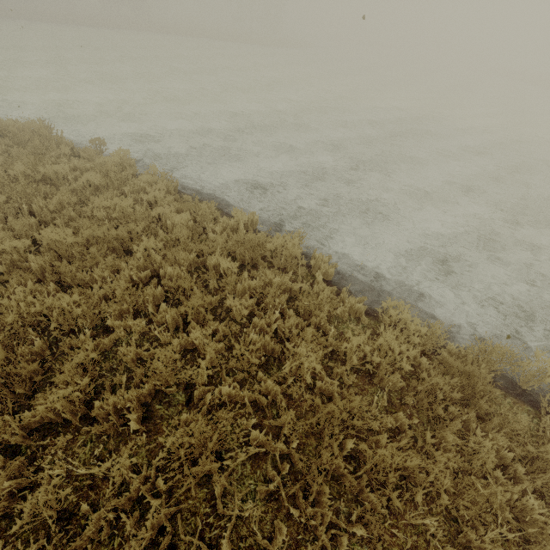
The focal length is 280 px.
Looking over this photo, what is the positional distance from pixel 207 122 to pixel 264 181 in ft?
19.6

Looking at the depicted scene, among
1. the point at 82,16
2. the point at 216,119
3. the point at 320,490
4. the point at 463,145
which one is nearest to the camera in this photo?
the point at 320,490

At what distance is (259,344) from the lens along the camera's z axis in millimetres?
3715

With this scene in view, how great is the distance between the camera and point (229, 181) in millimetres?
8023

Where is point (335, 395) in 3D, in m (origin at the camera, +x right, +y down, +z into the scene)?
(0.76, 1.52, 3.47)

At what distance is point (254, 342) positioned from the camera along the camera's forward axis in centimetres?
386

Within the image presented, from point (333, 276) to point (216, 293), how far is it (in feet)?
7.16

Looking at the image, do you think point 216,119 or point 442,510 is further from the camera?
point 216,119

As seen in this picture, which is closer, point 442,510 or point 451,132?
point 442,510

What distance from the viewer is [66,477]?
2.78 meters

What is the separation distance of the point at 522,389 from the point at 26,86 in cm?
2195

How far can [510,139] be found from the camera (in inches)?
601

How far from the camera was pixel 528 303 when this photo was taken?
5.63 meters

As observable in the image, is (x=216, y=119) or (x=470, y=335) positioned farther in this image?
(x=216, y=119)

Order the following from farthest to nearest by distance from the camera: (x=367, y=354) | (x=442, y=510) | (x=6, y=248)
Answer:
1. (x=6, y=248)
2. (x=367, y=354)
3. (x=442, y=510)

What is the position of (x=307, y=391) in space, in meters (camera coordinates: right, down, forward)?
(0.43, 1.56, 3.68)

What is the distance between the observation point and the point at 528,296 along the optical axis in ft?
19.1

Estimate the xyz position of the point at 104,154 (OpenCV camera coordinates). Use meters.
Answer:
(-5.17, -3.66, 8.34)

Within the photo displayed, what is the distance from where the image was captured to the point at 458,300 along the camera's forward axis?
547 cm
